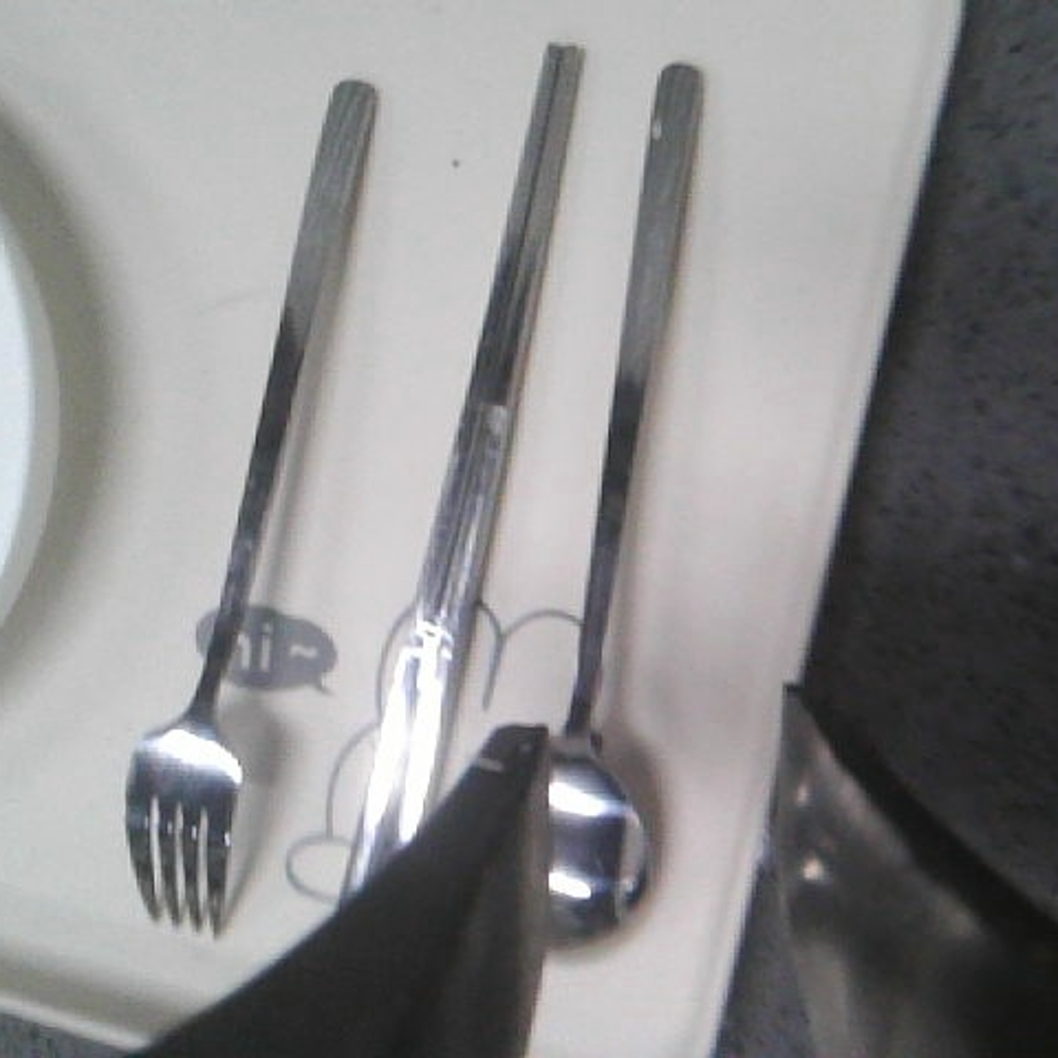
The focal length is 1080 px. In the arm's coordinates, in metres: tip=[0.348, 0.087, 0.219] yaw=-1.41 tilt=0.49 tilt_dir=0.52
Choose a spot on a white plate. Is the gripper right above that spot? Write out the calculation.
White plate: pixel (3, 380)
Where the gripper would land: (770, 706)
Offset right in the image ≈ -0.161 m
Offset up in the image ≈ 0.073 m
Image right, in the arm's axes = (cos(yaw), sin(yaw)) = (cos(-1.41), sin(-1.41)) = (0.160, -0.987)
Image up, in the arm's axes = (-sin(yaw), cos(yaw)) = (0.987, 0.160)
Move = offset right × image right + offset up × image up = -0.161 × (0.160, -0.987) + 0.073 × (0.987, 0.160) = (0.046, 0.171) m
Goal = tip + move = (0.348, 0.087) + (0.046, 0.171) = (0.394, 0.258) m
Distance to move = √(0.046² + 0.171²) = 0.177 m
Lined up (within 0.02 m)? 0.177 ≥ 0.02, so no
